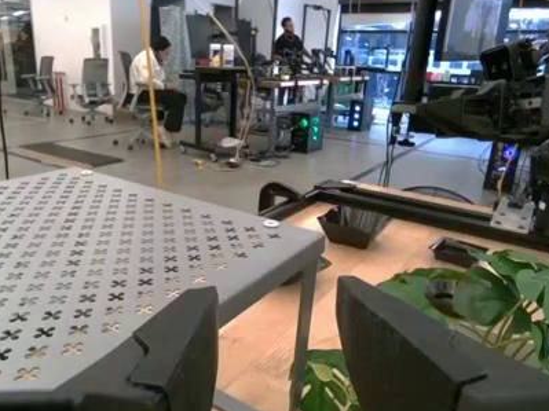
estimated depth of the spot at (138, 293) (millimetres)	168
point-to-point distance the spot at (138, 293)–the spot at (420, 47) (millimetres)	1129
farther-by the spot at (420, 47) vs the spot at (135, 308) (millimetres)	975
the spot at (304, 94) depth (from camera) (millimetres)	5565
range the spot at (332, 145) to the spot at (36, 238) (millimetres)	5458
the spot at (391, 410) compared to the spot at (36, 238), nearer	spot at (391, 410)
